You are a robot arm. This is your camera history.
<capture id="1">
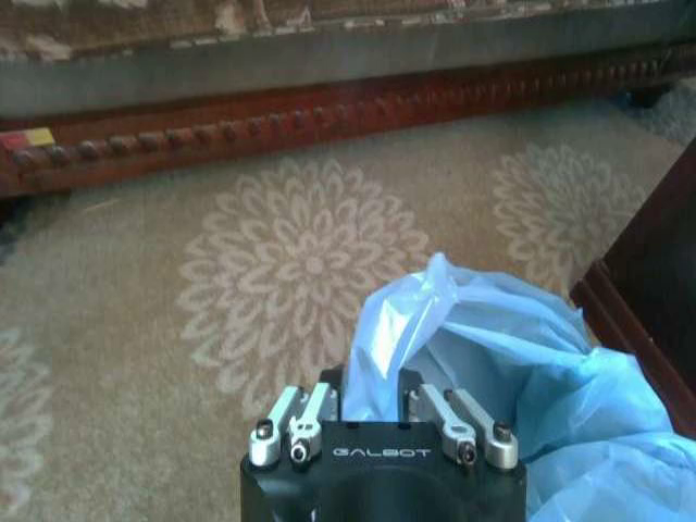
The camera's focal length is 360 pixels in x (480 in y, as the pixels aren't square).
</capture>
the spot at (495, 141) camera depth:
34.7 in
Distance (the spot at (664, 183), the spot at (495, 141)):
16.2 in
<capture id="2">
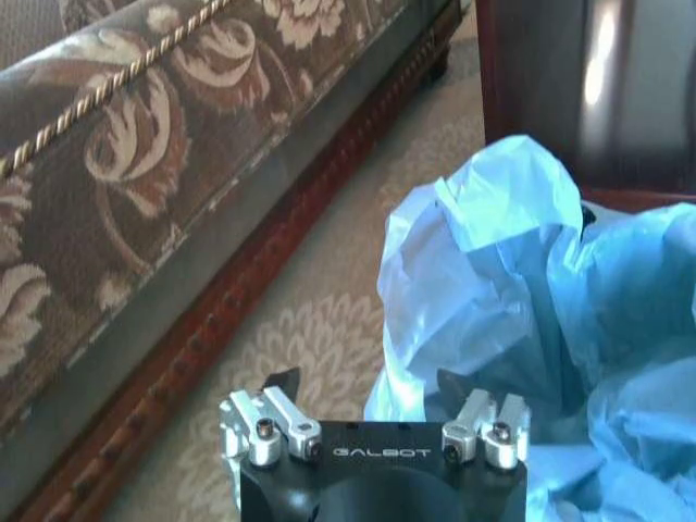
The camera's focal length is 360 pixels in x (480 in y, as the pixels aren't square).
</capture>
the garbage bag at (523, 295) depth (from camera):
11.7 in
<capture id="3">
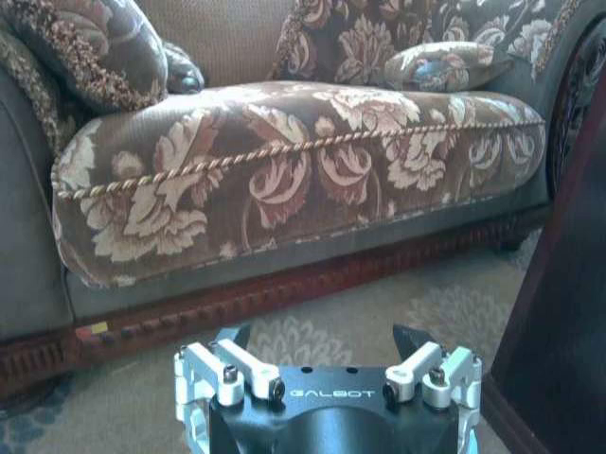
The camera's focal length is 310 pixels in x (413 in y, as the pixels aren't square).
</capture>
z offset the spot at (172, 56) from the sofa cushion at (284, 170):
13.2 in
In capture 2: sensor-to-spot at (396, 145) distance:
42.2 in
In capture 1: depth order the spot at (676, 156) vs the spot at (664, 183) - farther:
the spot at (676, 156)
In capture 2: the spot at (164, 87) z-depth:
18.1 in
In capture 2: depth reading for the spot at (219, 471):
22.6 in
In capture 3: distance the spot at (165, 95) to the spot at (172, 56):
12.8 in
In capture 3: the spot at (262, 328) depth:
34.8 in
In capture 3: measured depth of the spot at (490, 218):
43.7 in
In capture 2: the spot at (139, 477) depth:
24.3 in
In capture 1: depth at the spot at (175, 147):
22.3 in
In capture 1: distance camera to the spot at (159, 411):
18.7 in
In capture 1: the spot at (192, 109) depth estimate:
21.6 in
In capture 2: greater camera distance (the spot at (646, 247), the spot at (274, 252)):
the spot at (274, 252)
